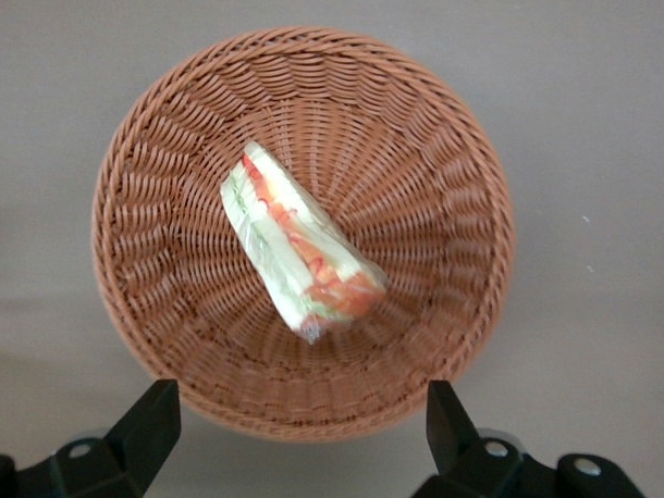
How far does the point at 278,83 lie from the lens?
0.297m

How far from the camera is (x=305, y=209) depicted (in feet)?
0.828

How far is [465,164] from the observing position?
0.942 feet

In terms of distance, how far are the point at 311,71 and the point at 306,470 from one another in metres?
0.344

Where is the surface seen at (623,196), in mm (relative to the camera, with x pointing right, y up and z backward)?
(233, 42, -333)

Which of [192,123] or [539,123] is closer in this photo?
[192,123]

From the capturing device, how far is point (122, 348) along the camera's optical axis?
14.56 inches

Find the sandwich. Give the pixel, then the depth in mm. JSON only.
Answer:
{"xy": [299, 241], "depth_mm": 238}

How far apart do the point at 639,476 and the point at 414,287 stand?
28.8cm

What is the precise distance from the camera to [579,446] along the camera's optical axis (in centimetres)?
38.0

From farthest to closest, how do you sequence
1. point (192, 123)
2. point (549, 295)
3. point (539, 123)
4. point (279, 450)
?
point (279, 450) → point (549, 295) → point (539, 123) → point (192, 123)

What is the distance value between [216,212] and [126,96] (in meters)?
0.112

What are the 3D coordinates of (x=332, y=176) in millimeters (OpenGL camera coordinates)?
(0, 55, -322)

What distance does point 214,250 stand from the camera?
1.110 feet

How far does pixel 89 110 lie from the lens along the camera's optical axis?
0.329m

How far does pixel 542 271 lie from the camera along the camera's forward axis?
0.347 metres

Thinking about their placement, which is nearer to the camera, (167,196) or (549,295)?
(167,196)

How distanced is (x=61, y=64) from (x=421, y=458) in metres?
0.446
